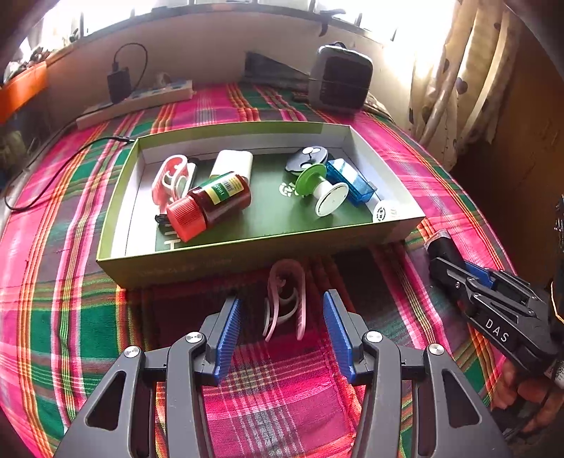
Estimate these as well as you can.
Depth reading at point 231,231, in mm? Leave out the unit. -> 157
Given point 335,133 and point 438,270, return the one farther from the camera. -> point 335,133
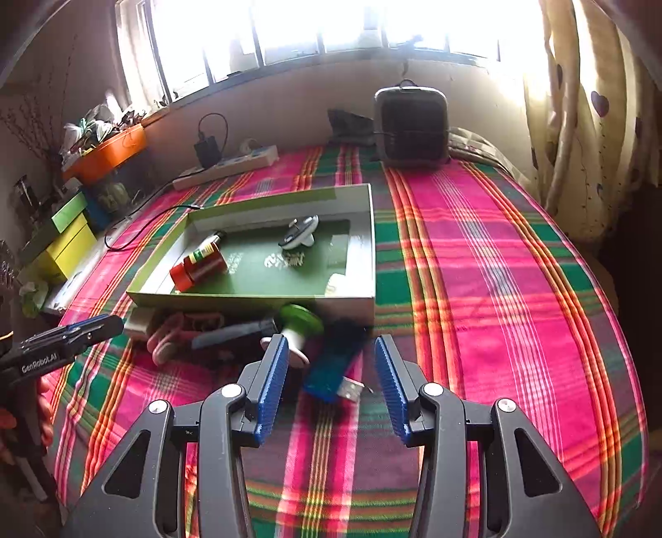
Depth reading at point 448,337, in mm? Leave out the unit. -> 161
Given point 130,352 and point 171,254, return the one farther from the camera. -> point 171,254
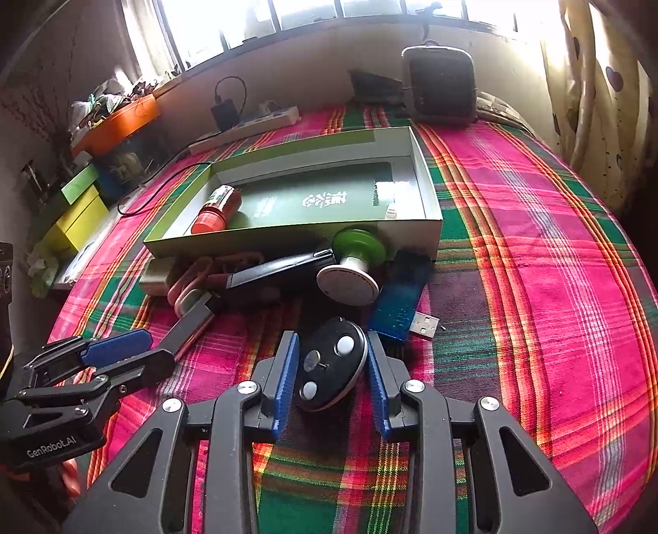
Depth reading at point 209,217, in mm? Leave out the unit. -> 195
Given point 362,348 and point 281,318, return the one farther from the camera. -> point 281,318
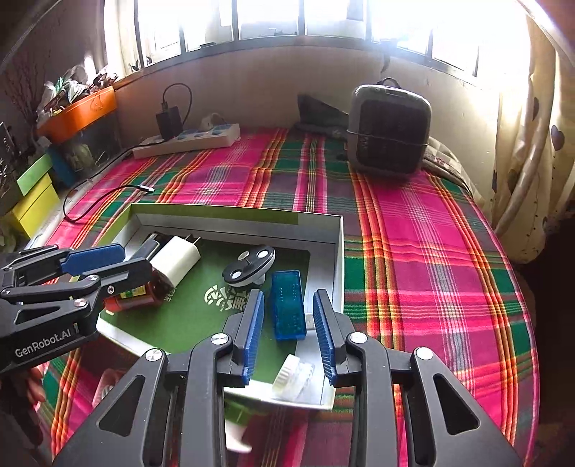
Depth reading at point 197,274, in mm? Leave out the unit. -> 187
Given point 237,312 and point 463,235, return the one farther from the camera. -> point 463,235
